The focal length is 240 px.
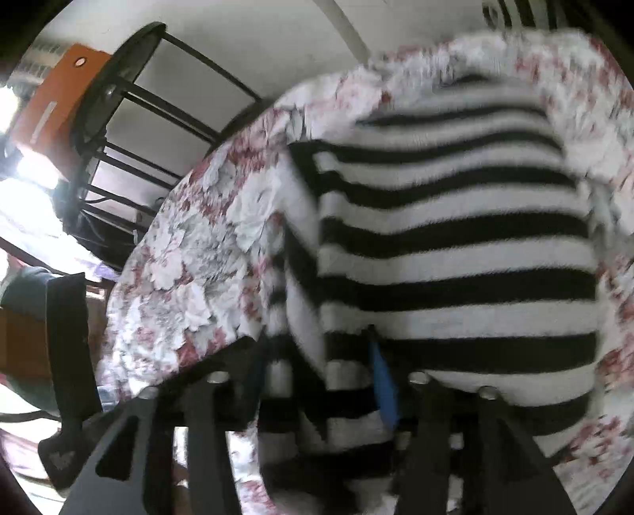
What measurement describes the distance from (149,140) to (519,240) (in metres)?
1.05

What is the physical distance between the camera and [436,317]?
0.12m

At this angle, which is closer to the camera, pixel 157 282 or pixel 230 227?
pixel 230 227

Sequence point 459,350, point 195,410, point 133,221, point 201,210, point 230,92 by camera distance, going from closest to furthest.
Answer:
1. point 195,410
2. point 459,350
3. point 201,210
4. point 230,92
5. point 133,221

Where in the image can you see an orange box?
(51, 103)

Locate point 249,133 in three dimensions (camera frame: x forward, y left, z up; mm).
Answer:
(273, 86, 178)

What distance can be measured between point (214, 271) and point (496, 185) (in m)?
0.29

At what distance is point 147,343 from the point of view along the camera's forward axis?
35.8 cm

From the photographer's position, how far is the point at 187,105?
0.55 m

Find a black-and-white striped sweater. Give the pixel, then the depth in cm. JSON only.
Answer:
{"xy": [455, 253], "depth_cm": 12.6}

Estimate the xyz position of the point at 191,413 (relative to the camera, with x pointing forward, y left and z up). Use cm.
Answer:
(6.1, 3.9, -4.4)

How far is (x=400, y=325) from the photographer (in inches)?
5.07

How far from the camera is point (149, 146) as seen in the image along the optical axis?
27.51 inches

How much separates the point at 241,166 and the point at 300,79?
45.3cm

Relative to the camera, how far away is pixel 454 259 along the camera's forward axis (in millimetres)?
126

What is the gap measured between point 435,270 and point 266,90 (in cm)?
68.1

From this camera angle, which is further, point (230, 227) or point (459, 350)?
point (230, 227)

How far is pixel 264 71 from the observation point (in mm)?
477

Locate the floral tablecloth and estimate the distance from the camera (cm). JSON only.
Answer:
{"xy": [190, 285], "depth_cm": 30.4}

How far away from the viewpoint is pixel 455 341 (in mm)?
108
